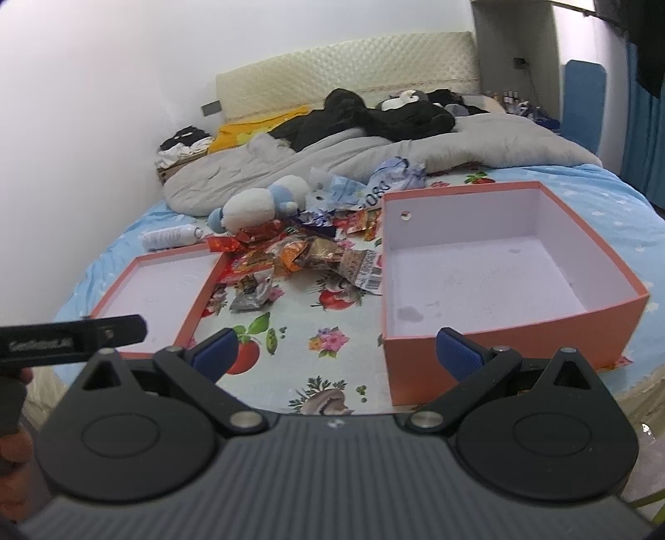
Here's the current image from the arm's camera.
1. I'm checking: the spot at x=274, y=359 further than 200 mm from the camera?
yep
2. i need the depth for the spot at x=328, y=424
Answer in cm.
The spot at x=328, y=424 sits about 5.5 cm away.
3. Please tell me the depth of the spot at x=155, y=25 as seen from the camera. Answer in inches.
Roughly 62.5 in from the viewpoint.
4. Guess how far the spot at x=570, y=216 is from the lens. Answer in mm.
Estimated at 377 mm.
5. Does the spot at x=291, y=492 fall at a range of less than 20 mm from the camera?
nope
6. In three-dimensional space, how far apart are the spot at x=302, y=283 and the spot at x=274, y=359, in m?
Approximately 0.175 m.
